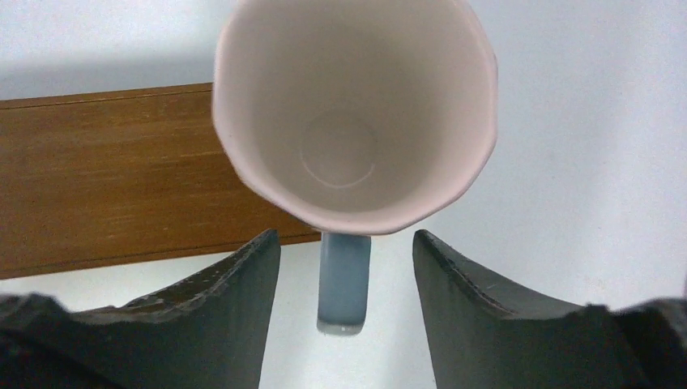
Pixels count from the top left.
**Question:** Compute the depth of the surface at (557, 159) in camera coordinates.
(A) 6.4 inches
(B) 4.2 inches
(C) 9.7 inches
**Answer:** C

**Question:** Which sits closer to the camera, the surface at (549, 259) or the surface at (147, 195), in this frame?
(A) the surface at (549, 259)
(B) the surface at (147, 195)
**Answer:** B

**Question:** camera to the surface at (468, 27) distance pls
(A) 24.7 inches
(B) 4.0 inches
(C) 7.4 inches
(D) 13.5 inches
**Answer:** B

**Question:** If I'm looking through this camera, how far away is the surface at (347, 53)?
(A) 9.4 inches
(B) 4.9 inches
**Answer:** B

**Question:** please estimate depth for the surface at (180, 146)
(A) 3.8 inches
(B) 16.8 inches
(C) 8.0 inches
(D) 1.8 inches
**Answer:** C

